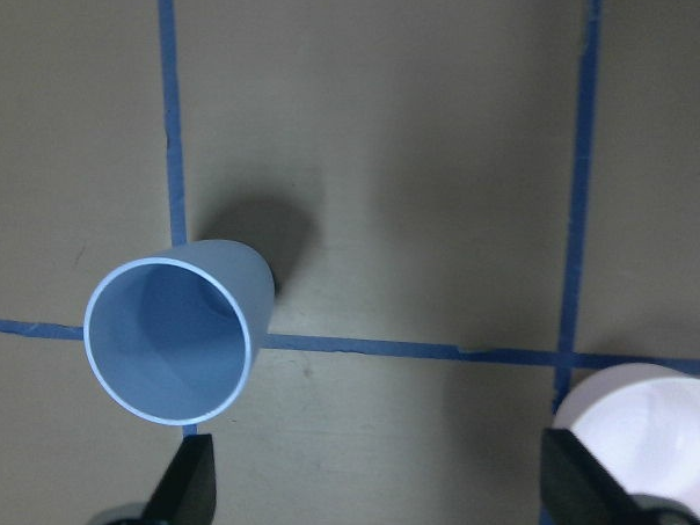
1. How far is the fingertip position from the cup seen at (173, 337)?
13.9 centimetres
